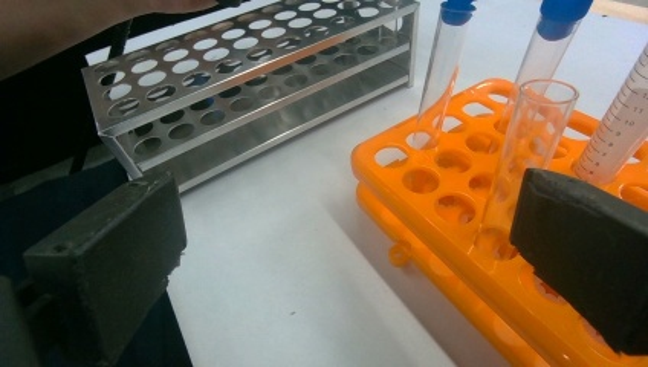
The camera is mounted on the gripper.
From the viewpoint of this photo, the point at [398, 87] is 31cm away.
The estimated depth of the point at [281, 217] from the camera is 22cm.
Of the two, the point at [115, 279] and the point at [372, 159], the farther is the point at [372, 159].
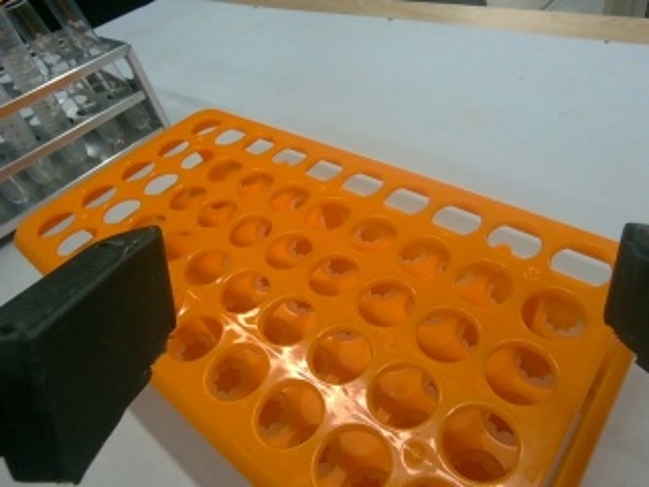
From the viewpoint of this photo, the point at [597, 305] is 13cm away.
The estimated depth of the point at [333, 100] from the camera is 34cm.
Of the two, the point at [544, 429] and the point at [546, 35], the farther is the point at [546, 35].
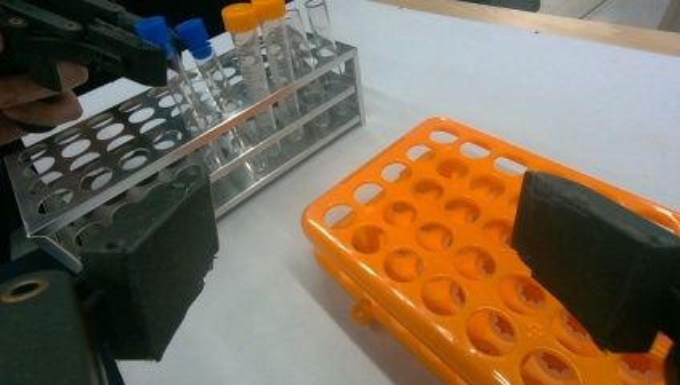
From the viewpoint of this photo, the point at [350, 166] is 29cm away.
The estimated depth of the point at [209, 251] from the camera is 8cm.
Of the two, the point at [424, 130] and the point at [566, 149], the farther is the point at [566, 149].
